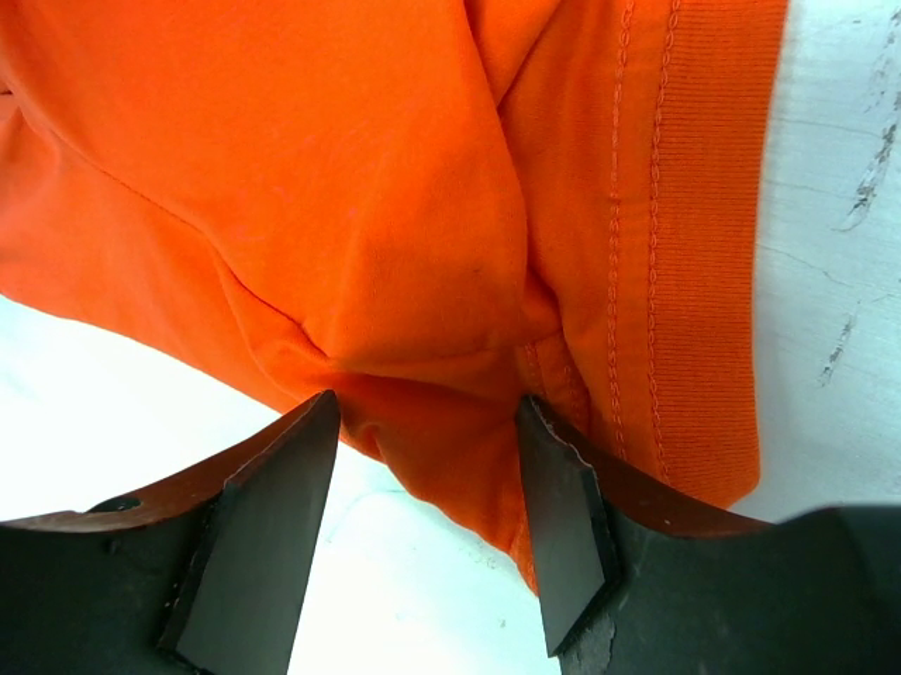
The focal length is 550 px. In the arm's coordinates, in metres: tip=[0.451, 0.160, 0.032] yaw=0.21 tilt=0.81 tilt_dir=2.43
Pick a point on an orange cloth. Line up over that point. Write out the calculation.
Orange cloth: pixel (439, 210)
Where the gripper would land: (427, 407)
Gap right in the picture ~ 0.010 m
Gap up in the picture ~ 0.052 m
Picture right, in the arm's axes = (cos(yaw), sin(yaw)) = (cos(0.21), sin(0.21)) = (0.978, 0.208)
Picture up, in the arm's axes = (-sin(yaw), cos(yaw)) = (-0.208, 0.978)
Move = gap right * picture right + gap up * picture up = 0.010 * (0.978, 0.208) + 0.052 * (-0.208, 0.978) = (-0.001, 0.053) m
Target = tip + move = (0.451, 0.160) + (-0.001, 0.053) = (0.450, 0.213) m
Distance to move = sqrt((-0.001)**2 + 0.053**2) = 0.053 m
Lined up already (within 0.02 m)? 0.053 >= 0.02, so no
